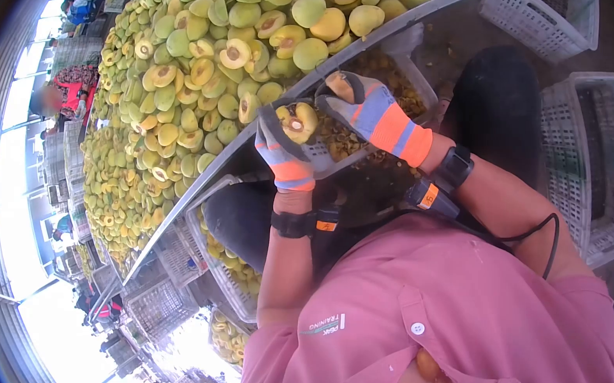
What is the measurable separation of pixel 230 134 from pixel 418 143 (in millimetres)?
387

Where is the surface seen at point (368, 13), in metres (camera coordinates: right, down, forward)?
(0.083, -0.268, 0.276)

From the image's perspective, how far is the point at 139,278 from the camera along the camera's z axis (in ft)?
7.003

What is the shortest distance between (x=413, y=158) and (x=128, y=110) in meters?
0.683

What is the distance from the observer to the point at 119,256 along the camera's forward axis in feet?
3.867

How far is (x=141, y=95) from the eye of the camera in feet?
1.588

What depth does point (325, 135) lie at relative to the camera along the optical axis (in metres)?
0.727

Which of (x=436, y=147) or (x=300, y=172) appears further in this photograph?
(x=300, y=172)

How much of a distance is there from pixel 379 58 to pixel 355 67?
7.3 cm

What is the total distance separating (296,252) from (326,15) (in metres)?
0.376

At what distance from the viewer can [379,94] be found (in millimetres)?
256

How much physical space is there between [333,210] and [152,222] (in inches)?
27.88

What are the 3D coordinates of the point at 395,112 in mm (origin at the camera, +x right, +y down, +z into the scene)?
(101, -94, 256)

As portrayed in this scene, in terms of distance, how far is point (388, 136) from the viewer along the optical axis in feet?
0.848

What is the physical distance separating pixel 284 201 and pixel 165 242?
3.996 ft

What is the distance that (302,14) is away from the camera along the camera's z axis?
0.291 m

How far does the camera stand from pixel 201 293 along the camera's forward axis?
5.103ft

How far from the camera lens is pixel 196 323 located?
6.120 ft

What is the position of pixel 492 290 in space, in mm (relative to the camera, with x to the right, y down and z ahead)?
(150, 80, 140)
